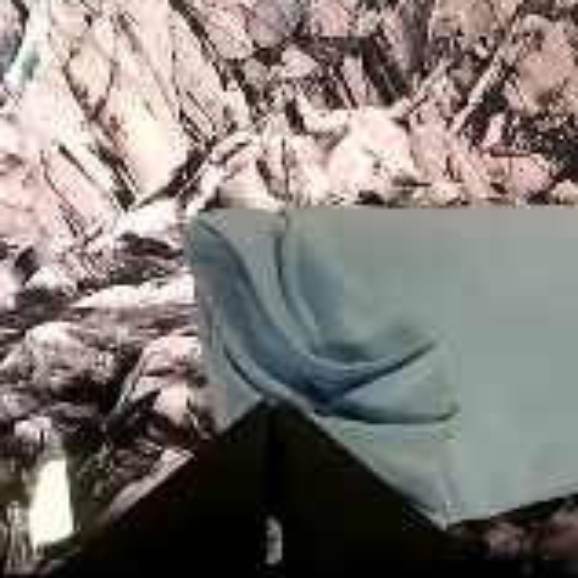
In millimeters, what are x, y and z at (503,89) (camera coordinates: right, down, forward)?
(137, -128, 565)

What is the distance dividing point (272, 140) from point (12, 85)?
14.9 cm

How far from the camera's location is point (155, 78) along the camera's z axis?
1.624ft

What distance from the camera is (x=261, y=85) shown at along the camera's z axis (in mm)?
515

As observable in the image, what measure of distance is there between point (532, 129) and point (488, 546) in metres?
0.264

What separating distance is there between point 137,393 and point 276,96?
0.190 meters

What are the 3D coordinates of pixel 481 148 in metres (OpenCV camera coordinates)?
(0.121, -0.089, 0.558)

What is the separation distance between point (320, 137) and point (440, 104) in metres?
0.084

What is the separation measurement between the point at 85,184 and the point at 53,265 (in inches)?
1.89

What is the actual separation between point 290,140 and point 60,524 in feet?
0.829

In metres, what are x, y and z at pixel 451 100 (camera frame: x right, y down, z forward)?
(0.102, -0.118, 0.553)

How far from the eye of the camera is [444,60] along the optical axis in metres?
0.553

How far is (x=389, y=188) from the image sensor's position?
537 millimetres

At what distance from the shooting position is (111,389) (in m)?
0.480

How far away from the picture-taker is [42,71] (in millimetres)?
475

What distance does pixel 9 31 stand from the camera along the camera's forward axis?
471 millimetres

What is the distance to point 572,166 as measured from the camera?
0.578 meters

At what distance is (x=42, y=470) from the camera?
465 mm
